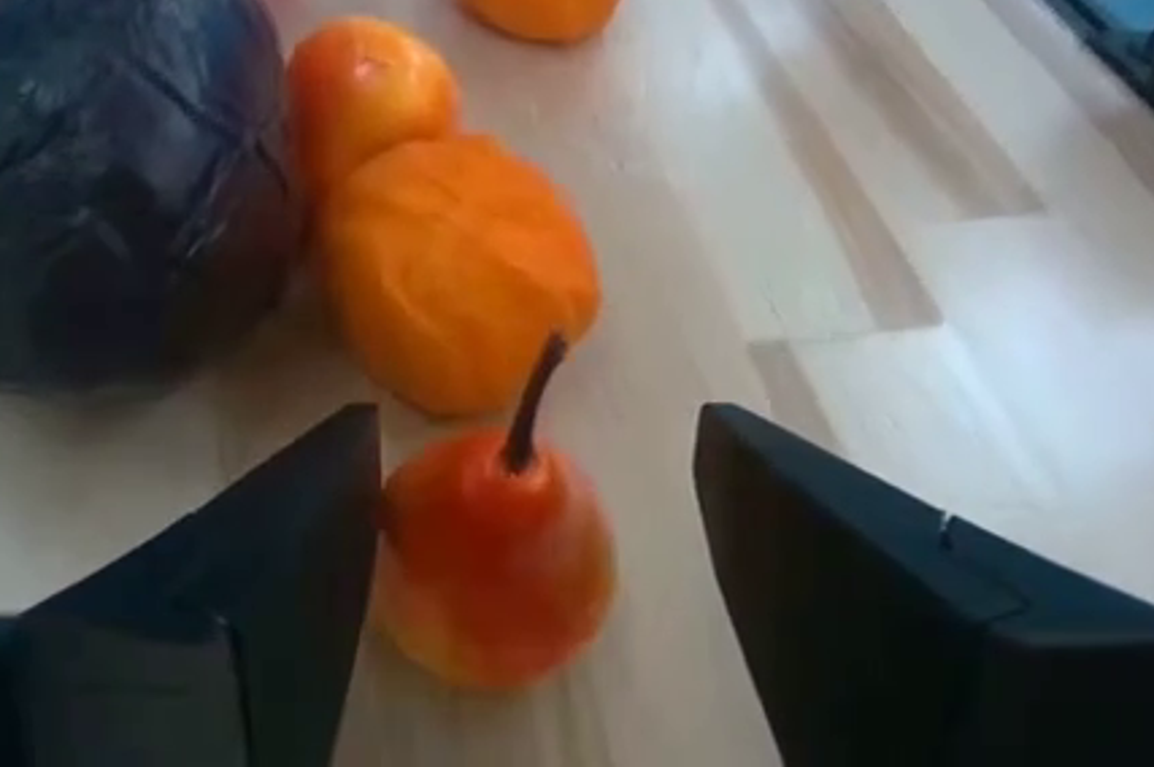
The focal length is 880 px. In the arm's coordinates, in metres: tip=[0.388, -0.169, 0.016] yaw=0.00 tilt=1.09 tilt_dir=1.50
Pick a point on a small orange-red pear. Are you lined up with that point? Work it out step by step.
Small orange-red pear: pixel (495, 557)
Spot straight below the gripper: (554, 443)
Offset right in the image ≈ -0.008 m
Offset up in the image ≈ -0.015 m
Image right, in the arm's axes = (cos(yaw), sin(yaw)) = (cos(0.00), sin(0.00)) = (1.000, 0.000)
Image up, in the arm's axes = (-sin(yaw), cos(yaw)) = (0.000, 1.000)
Move = offset right × image right + offset up × image up = -0.008 × (1.000, 0.000) + (-0.015) × (0.000, 1.000) = (-0.008, -0.015) m
New position = tip + move = (0.388, -0.169) + (-0.008, -0.015) = (0.380, -0.184) m
Length of the move = √((-0.008)² + (-0.015)²) = 0.017 m
Lined up (within 0.02 m)? 0.017 < 0.02, so yes
